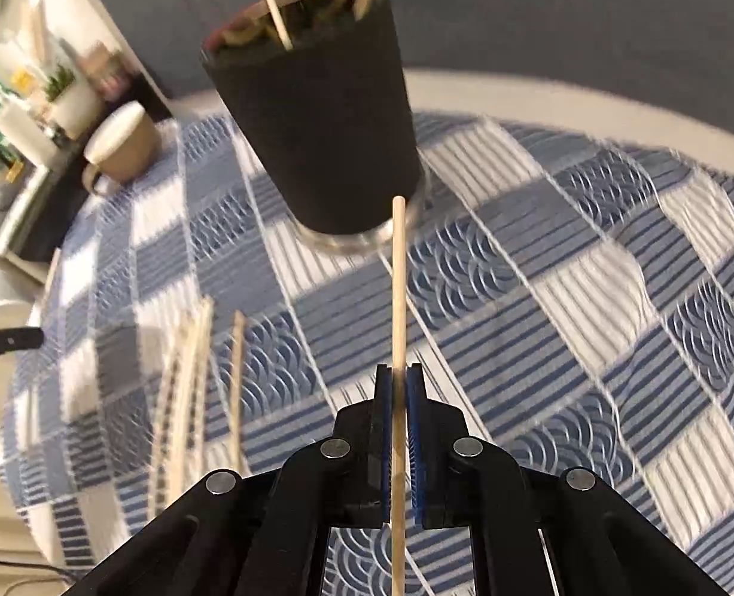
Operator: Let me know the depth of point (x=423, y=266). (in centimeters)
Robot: 25.0 cm
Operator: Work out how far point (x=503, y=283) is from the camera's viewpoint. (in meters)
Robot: 0.231 m
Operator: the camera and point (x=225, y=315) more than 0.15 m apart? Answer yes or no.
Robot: yes
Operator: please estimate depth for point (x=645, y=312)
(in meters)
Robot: 0.195 m
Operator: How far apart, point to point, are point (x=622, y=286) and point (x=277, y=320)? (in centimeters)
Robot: 24.4 cm
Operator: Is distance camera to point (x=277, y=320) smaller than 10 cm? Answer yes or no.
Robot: no
